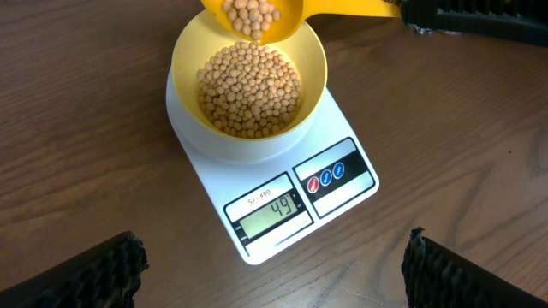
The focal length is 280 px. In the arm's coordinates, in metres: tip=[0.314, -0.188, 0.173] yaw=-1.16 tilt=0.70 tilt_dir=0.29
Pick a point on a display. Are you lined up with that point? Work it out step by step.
Display: at (274, 208)
Going straight down, the gripper lands at: (257, 233)
Error right in the image ~ 0.015 m
Error up in the image ~ 0.023 m
Image right, in the arm's axes = (cos(yaw), sin(yaw)) = (cos(-1.16), sin(-1.16)) = (0.399, -0.917)
Image up, in the arm's axes = (-sin(yaw), cos(yaw)) = (0.917, 0.399)
Move = error right * image right + error up * image up = 0.015 * (0.399, -0.917) + 0.023 * (0.917, 0.399) = (0.027, -0.005) m
New position = tip + move = (0.314, -0.188) + (0.027, -0.005) = (0.341, -0.193) m
Length of the move = sqrt(0.027**2 + (-0.005)**2) = 0.027 m
Lined up (within 0.02 m)? 0.027 >= 0.02, so no
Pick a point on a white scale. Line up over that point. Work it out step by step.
White scale: at (343, 171)
Going straight down, the gripper lands at: (257, 233)
Error right in the image ~ 0.082 m
Error up in the image ~ 0.057 m
Image right, in the arm's axes = (cos(yaw), sin(yaw)) = (cos(-1.16), sin(-1.16)) = (0.399, -0.917)
Image up, in the arm's axes = (-sin(yaw), cos(yaw)) = (0.917, 0.399)
Move = error right * image right + error up * image up = 0.082 * (0.399, -0.917) + 0.057 * (0.917, 0.399) = (0.085, -0.052) m
New position = tip + move = (0.314, -0.188) + (0.085, -0.052) = (0.399, -0.240) m
Length of the move = sqrt(0.085**2 + (-0.052)**2) = 0.100 m
Lined up before the move (within 0.02 m)? 0.100 >= 0.02, so no
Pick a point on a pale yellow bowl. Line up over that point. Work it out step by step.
Pale yellow bowl: at (185, 51)
Going straight down, the gripper lands at: (257, 233)
Error right in the image ~ -0.061 m
Error up in the image ~ 0.138 m
Image right, in the arm's axes = (cos(yaw), sin(yaw)) = (cos(-1.16), sin(-1.16)) = (0.399, -0.917)
Image up, in the arm's axes = (-sin(yaw), cos(yaw)) = (0.917, 0.399)
Move = error right * image right + error up * image up = -0.061 * (0.399, -0.917) + 0.138 * (0.917, 0.399) = (0.102, 0.111) m
New position = tip + move = (0.314, -0.188) + (0.102, 0.111) = (0.416, -0.077) m
Length of the move = sqrt(0.102**2 + 0.111**2) = 0.151 m
Lined up before the move (within 0.02 m)? 0.151 >= 0.02, so no
